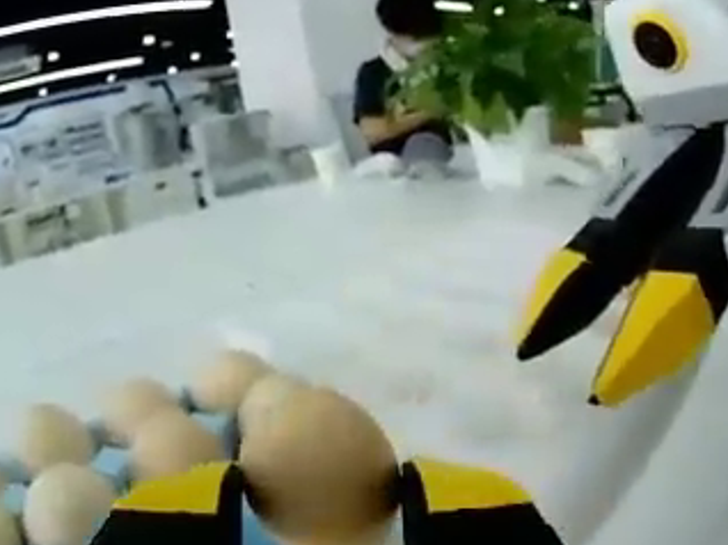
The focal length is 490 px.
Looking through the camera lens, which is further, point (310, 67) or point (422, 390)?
point (310, 67)

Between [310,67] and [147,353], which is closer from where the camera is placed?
[147,353]

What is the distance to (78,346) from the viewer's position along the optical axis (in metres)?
0.392

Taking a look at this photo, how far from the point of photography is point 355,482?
4.11 inches

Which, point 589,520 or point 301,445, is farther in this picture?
point 589,520

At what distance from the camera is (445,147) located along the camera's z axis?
3.247 feet

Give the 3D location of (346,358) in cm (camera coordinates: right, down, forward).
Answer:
(-0.9, 4.7, 26.2)

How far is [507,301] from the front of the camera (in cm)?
30.5

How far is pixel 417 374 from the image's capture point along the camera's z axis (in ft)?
0.778

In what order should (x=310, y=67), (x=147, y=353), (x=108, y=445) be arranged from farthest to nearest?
(x=310, y=67), (x=147, y=353), (x=108, y=445)

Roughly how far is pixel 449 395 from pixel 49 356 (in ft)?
1.192

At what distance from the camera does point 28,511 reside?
0.421ft

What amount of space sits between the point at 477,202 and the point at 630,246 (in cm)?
53.0

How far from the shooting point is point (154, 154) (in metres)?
3.167

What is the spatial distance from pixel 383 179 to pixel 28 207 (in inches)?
95.55

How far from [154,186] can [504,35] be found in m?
2.350

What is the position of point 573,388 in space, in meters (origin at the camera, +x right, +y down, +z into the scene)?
(0.097, 0.054, 0.205)

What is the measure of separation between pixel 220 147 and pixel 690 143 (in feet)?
9.798

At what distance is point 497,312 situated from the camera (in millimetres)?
291

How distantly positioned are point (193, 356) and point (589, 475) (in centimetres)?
29.2

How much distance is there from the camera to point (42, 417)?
0.587 feet

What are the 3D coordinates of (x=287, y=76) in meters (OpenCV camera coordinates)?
(-0.550, -1.447, 3.364)

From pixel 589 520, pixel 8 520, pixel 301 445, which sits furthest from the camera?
pixel 589 520
